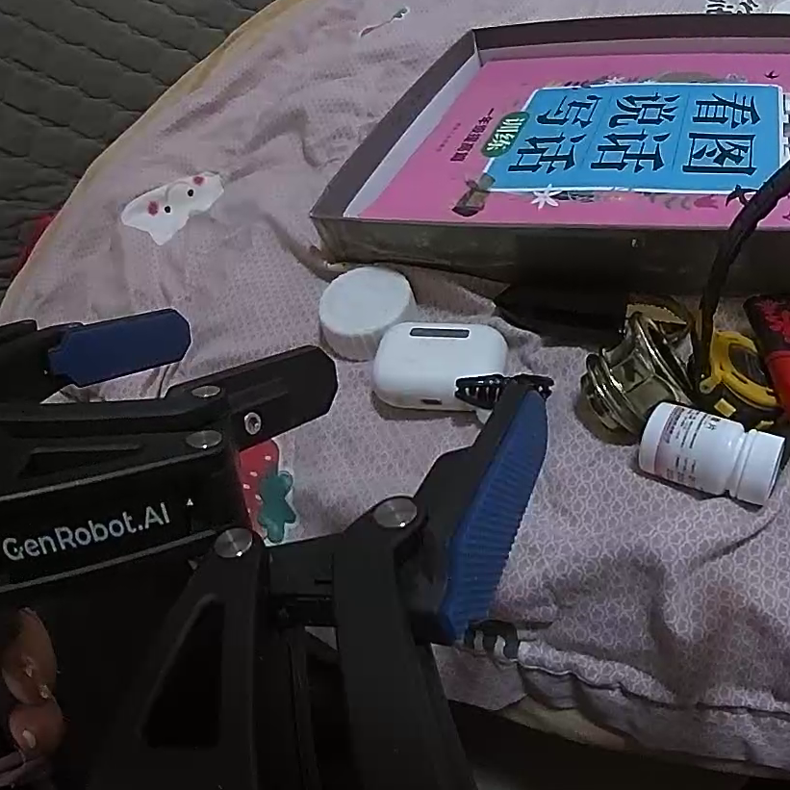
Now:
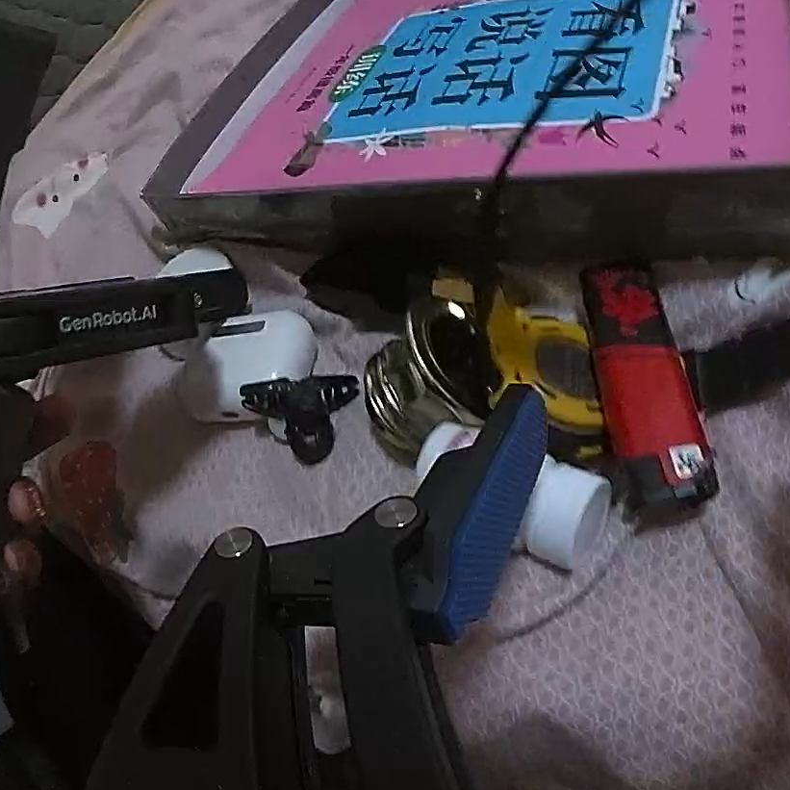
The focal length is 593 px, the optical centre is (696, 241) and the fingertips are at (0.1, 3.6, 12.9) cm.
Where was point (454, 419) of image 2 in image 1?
[671, 398]
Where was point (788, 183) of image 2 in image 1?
out of view
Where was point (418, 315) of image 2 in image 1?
[635, 324]
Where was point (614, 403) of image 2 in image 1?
[786, 389]
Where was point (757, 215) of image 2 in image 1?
out of view
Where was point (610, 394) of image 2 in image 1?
[782, 383]
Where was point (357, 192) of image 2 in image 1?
[536, 233]
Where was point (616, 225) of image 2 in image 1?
[764, 268]
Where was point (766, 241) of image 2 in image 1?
out of view
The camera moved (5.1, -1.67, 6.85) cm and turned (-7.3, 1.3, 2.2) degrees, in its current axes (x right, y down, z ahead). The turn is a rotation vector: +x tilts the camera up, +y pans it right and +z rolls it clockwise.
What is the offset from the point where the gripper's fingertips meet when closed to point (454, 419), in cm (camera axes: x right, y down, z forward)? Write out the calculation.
Match in image 1: (671, 398)
Lens distortion: too large to triangulate
Depth by eye ≈ 14.0 cm
Right of the camera ≈ -6.3 cm
Down from the camera ≈ 4.6 cm
From the fingertips = (right, down, depth) − fingertips = (-6.3, 4.6, 14.0) − (0.1, 3.6, 12.9) = (-6.4, 1.0, 1.1) cm
Between the fingers? no
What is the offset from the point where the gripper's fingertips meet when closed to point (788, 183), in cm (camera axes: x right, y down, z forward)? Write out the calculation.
Match in image 1: out of view, so can't triangulate
Depth by eye ≈ 15.8 cm
Right of the camera = (x − centre x) × depth ÷ focal length = (788 − 696) × 15.8 ÷ 593 = 2.5 cm
Down from the camera = (y − centre y) × depth ÷ focal length = (183 − 241) × 15.8 ÷ 593 = -1.5 cm
From the fingertips = (right, down, depth) − fingertips = (2.5, -1.5, 15.8) − (0.1, 3.6, 12.9) = (2.4, -5.1, 2.9) cm
Between the fingers? no
